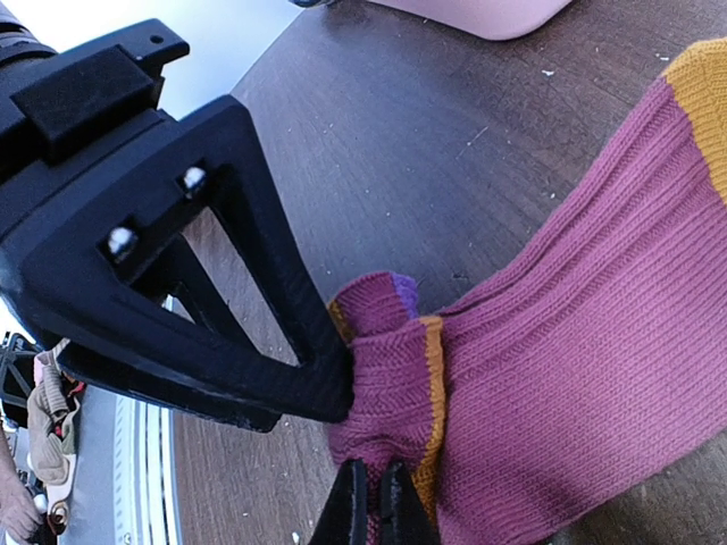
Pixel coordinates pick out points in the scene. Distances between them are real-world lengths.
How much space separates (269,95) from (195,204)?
1.053ft

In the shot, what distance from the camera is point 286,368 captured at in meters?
0.082

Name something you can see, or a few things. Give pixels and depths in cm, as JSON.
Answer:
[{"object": "sock", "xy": [591, 341], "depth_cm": 7.6}]

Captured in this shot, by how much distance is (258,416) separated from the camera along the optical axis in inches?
4.67

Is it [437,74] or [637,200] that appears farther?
[437,74]

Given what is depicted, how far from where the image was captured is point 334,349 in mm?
95

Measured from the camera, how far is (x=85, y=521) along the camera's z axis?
0.293m

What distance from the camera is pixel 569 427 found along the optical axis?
7.3 centimetres

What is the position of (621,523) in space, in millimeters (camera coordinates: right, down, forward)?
(57, 58, 61)

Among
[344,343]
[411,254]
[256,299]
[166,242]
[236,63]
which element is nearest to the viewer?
[166,242]

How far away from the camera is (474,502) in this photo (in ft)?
0.262

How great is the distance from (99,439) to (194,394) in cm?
35.8

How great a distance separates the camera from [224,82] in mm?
572

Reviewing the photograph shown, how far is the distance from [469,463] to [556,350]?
3.5 centimetres

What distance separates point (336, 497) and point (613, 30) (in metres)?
0.182

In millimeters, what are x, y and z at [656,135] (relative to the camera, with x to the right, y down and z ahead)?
(71, -33, 73)

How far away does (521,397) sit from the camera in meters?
0.083

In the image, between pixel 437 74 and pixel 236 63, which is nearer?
pixel 437 74
